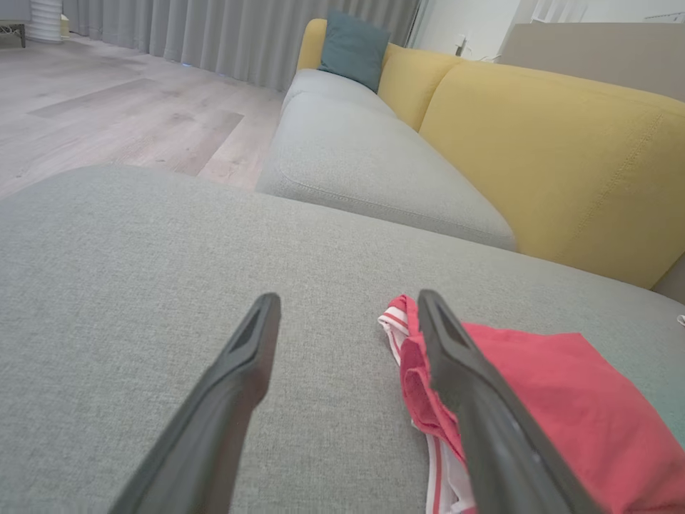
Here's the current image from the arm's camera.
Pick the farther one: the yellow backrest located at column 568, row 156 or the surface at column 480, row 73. the surface at column 480, row 73
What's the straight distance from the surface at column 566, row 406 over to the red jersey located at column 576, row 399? 0.9 cm
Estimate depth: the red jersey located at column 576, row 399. 22.3 cm
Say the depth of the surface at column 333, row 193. 65.2 cm
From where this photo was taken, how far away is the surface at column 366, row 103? 164.9 cm
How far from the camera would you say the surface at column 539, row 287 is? 43.1 cm
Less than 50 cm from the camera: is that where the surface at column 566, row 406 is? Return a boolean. true
